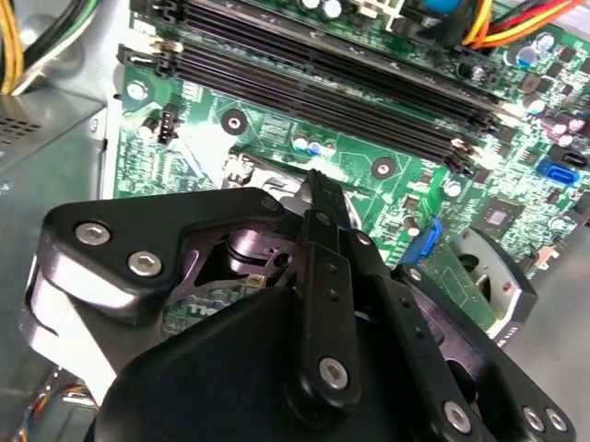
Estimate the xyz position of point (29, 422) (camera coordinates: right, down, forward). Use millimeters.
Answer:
(-123, 95, 168)

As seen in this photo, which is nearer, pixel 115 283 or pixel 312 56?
pixel 115 283

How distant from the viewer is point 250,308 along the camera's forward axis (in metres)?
0.08

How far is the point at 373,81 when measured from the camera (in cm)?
15.4

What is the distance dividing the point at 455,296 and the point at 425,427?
10.8cm

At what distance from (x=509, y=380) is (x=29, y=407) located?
201 mm

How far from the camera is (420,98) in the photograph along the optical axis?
0.16 metres

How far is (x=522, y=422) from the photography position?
0.258 feet

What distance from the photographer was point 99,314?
6.8 centimetres

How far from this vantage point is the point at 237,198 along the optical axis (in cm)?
10.9

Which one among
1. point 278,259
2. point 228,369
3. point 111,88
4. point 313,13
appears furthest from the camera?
point 111,88

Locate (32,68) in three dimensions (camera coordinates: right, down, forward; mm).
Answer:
(-101, -58, 139)

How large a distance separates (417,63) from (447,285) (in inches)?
3.94

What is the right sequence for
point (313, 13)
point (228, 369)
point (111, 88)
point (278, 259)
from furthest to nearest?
point (111, 88)
point (313, 13)
point (278, 259)
point (228, 369)

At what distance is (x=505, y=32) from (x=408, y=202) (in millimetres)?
89

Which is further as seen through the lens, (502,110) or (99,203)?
(502,110)

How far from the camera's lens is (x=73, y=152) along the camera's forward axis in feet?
0.48

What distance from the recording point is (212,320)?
0.241 ft

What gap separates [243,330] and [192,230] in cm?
2.8

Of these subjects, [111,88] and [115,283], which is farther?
[111,88]

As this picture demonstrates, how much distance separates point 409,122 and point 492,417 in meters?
0.12

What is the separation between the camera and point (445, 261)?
0.17m

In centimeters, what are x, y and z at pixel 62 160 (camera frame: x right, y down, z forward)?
(-8.9, -2.2, 14.0)
